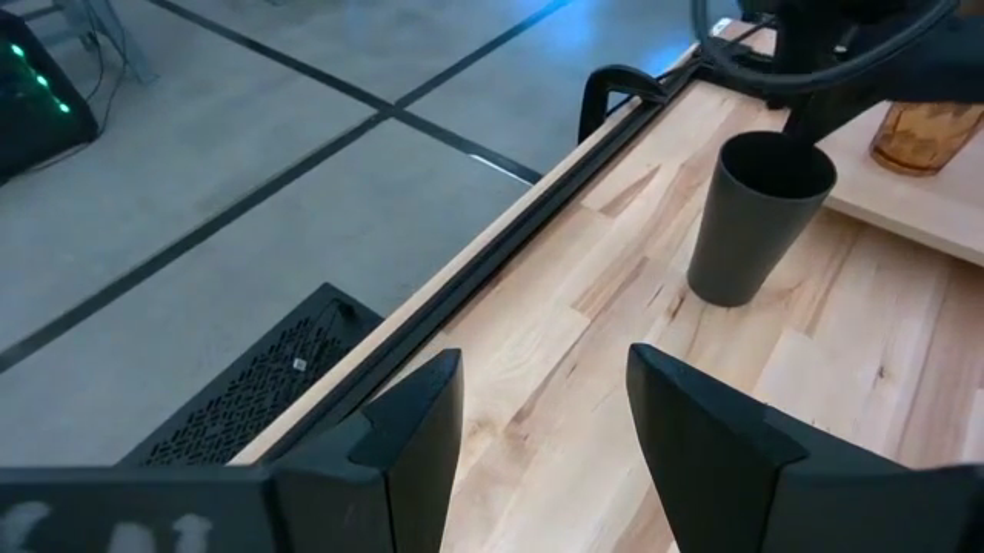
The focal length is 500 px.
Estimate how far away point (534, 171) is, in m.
1.88
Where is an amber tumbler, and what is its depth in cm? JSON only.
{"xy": [927, 129], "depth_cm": 43.1}
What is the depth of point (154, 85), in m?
2.42
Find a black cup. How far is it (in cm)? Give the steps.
Position in the image: (774, 178)
Opposite edges: (697, 293), (794, 140)
Span in pixels = √((794 - 697)² + (293 - 140)²) = 181 px
Physical span ≈ 14.0 cm
Depth = focal length × physical span / span in pixels = 500 × 14.0 / 181 = 38.7 cm
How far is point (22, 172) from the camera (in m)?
2.01
